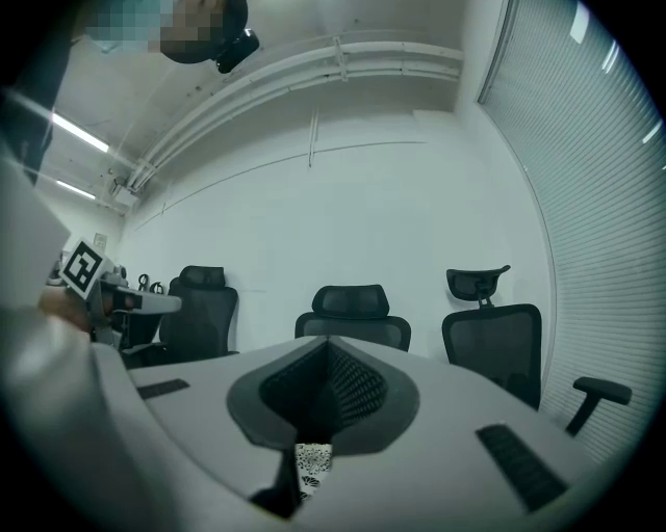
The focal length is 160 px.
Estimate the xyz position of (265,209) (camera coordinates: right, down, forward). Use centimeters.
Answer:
(-48.1, -39.4, 107.1)

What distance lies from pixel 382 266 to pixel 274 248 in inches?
26.79

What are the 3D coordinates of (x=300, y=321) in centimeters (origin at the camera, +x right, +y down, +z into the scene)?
(-15.5, 29.0, 74.2)

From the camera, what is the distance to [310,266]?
3.011ft

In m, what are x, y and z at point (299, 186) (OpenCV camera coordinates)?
(-0.231, -0.547, 1.046)

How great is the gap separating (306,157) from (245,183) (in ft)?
1.900

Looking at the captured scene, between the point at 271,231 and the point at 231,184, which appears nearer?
the point at 271,231

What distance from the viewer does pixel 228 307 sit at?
92.5 cm

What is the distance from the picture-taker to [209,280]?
0.939 metres

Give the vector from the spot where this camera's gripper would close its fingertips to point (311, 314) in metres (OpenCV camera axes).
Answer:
(-0.091, 0.200, 0.642)

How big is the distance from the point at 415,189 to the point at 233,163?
168.3 centimetres

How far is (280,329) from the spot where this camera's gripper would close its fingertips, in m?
0.911

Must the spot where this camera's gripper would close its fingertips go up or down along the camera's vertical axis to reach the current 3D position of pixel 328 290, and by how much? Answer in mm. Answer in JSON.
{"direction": "down", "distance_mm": 83}

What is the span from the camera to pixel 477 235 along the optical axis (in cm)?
72.2

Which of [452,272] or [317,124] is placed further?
[317,124]

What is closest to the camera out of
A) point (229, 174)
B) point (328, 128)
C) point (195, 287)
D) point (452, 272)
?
point (452, 272)

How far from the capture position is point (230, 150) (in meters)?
1.383

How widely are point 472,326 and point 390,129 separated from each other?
1425 millimetres

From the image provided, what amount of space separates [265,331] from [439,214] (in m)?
1.280

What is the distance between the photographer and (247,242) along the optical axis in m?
1.054

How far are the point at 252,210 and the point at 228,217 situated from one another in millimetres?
258

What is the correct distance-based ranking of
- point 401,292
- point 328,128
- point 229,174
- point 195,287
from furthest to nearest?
point 229,174
point 328,128
point 195,287
point 401,292

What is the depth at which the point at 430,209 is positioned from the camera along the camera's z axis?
820 mm

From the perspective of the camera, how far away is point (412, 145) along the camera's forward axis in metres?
0.920

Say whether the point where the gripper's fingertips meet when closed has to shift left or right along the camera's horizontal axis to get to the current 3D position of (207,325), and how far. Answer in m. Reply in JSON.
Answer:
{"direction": "left", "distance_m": 0.794}

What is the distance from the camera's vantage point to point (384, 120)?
1.025m
